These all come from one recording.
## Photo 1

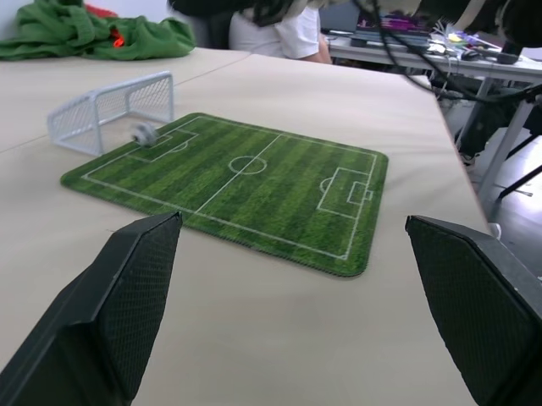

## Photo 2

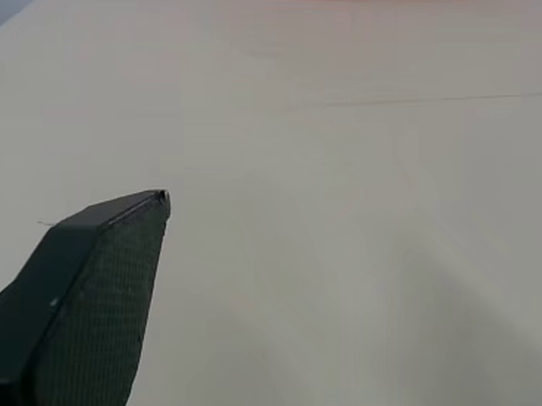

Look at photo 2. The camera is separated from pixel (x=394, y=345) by 5.7 in.
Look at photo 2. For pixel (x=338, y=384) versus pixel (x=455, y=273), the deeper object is pixel (x=455, y=273).
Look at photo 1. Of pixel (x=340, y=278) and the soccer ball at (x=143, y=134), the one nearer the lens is pixel (x=340, y=278).
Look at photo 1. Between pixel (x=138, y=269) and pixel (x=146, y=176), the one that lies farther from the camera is pixel (x=146, y=176).
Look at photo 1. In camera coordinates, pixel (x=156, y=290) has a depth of 3.2 in.
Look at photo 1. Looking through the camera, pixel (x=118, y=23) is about 25.6 in away.
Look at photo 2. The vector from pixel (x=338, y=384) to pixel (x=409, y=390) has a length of 0.6 in.
